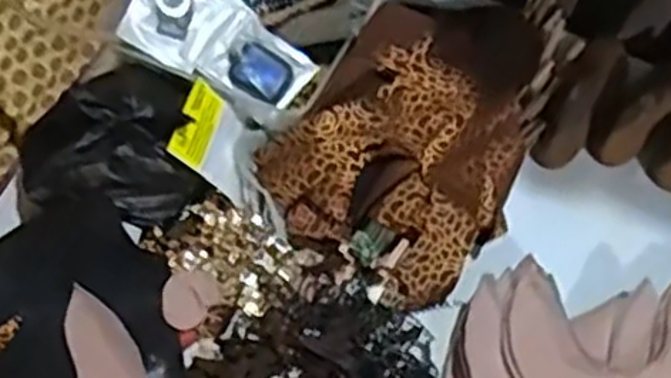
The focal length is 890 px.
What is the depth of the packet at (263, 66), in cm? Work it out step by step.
Opposite edges: (203, 23), (296, 97)
True size: about 10.0 cm
Apparent size = sqrt((296 - 203)^2 + (97 - 23)^2) = 119 px
Depth = focal length * true size / apparent size = 890 * 10.0 / 119 = 74.8 cm
